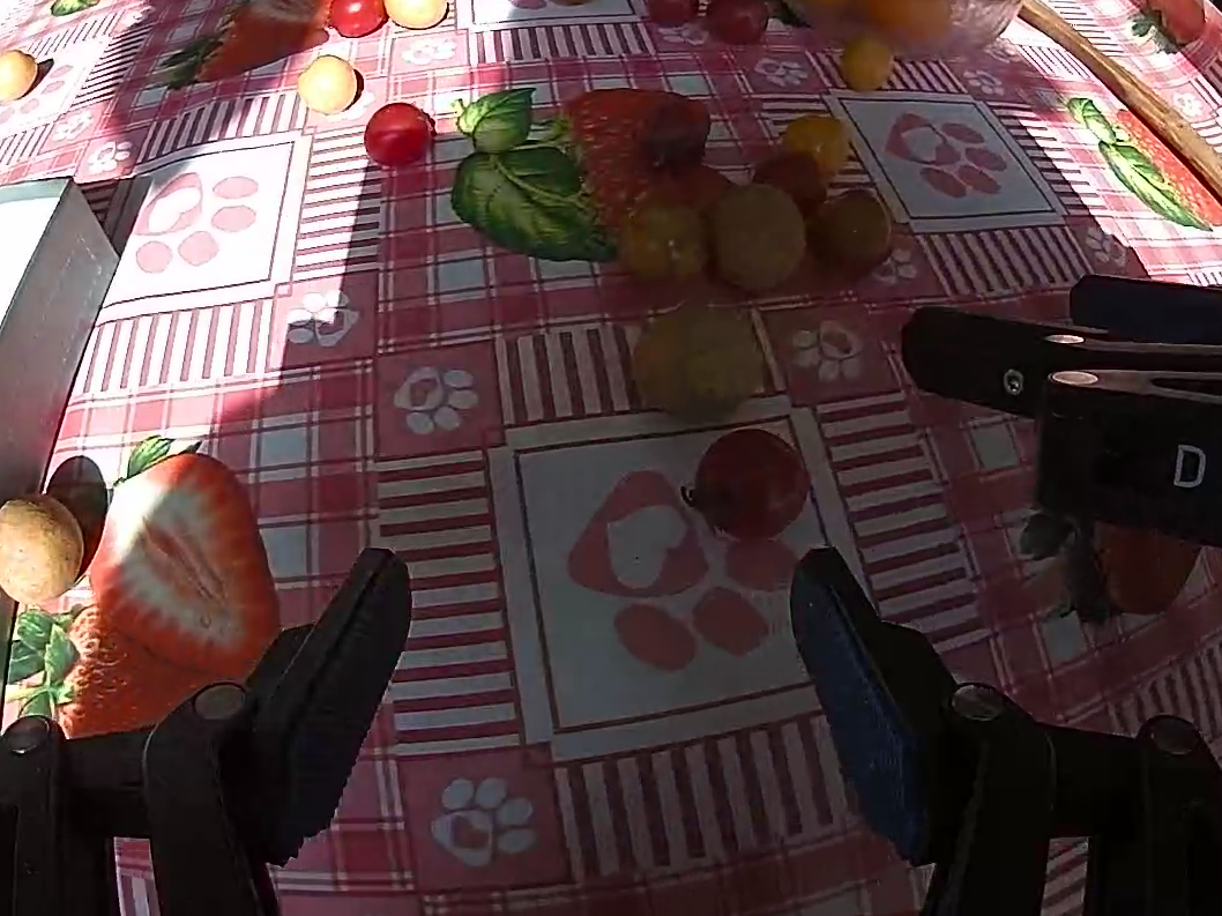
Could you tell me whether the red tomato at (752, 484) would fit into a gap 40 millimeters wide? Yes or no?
yes
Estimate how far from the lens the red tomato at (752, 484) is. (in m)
0.136 meters
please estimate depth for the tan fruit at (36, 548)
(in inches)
4.6 inches
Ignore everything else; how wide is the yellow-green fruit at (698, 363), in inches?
1.1 inches
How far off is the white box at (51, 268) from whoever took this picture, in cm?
14.6 centimeters
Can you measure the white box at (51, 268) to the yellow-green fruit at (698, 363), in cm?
16.8 centimeters
